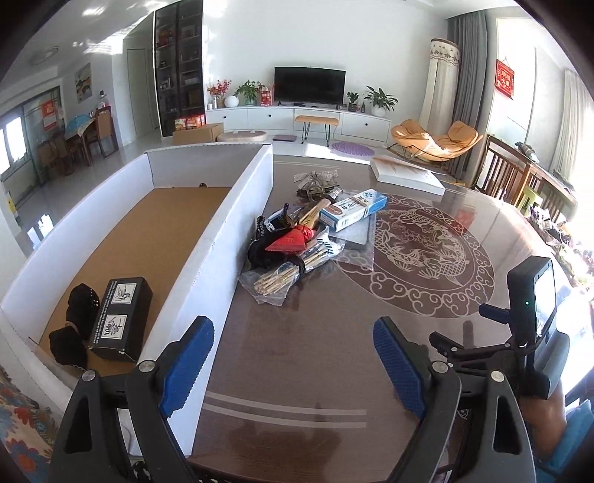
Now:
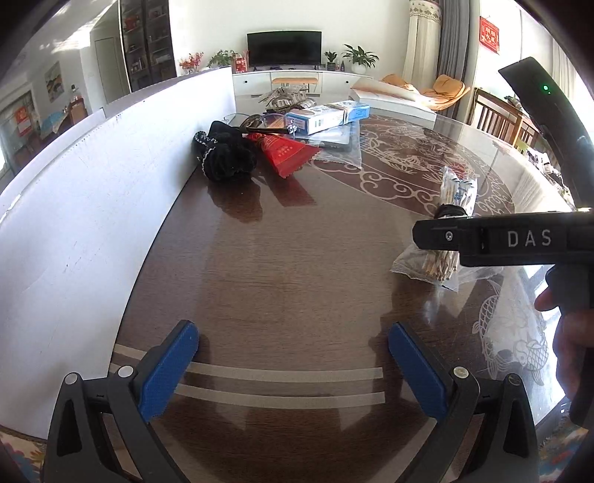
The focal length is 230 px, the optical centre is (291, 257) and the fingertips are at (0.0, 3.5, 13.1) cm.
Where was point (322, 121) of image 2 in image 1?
[347, 220]
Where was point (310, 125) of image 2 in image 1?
[338, 225]
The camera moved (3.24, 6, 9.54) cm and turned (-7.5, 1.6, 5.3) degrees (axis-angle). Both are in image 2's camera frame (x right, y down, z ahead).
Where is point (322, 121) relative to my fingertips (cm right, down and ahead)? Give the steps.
Match in image 1: (347, 220)
Lens distortion: too large to triangulate
Estimated depth: about 25.2 cm
Right of the camera: about 3.8 cm
Down from the camera: about -17.1 cm
Offset = (right, down, depth) - fingertips = (3.8, -17.1, 25.2) - (0.0, 3.5, 13.1) = (3.8, -20.6, 12.1) cm
Would the fingertips close on that exact spot? no
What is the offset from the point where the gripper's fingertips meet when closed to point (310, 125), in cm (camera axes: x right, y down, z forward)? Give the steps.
Match in image 1: (338, 225)
Lens distortion: too large to triangulate
Estimated depth: about 24.4 cm
Right of the camera: about 2.3 cm
Down from the camera: about -15.9 cm
Offset = (right, down, depth) - fingertips = (2.3, -15.9, 24.4) - (0.0, 3.5, 13.1) = (2.3, -19.4, 11.3) cm
Would the fingertips close on that exact spot? no
